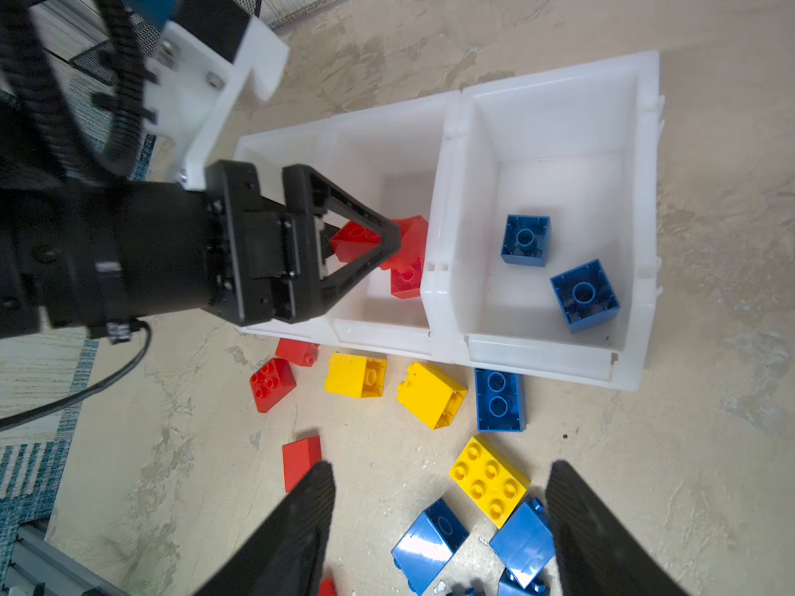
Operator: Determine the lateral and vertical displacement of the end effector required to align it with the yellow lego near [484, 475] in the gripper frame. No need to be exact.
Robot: 3 cm to the right and 12 cm down
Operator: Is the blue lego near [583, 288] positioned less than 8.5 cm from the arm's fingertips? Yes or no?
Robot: No
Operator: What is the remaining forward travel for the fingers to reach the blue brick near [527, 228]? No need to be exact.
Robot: 19 cm
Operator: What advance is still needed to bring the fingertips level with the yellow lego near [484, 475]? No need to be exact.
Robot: 9 cm
